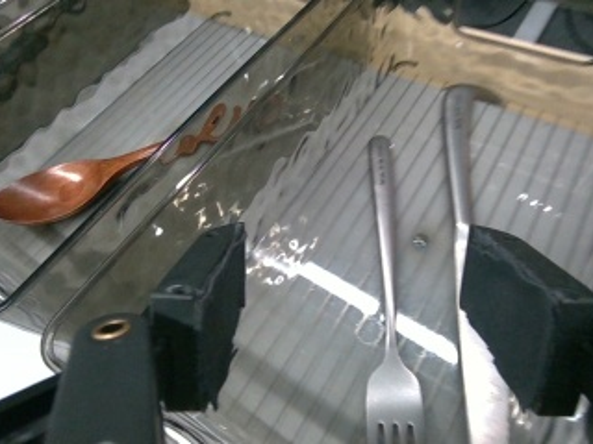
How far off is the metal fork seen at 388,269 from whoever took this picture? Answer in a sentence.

It's roughly 19.8 cm from the lens.

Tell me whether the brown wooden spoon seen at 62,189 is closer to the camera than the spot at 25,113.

yes

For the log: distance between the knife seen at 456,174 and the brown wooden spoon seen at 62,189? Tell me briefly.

Close to 22.7 cm.

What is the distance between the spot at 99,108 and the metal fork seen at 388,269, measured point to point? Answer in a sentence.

My estimate is 24.0 cm.

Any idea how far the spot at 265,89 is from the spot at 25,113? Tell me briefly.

About 18.8 cm.

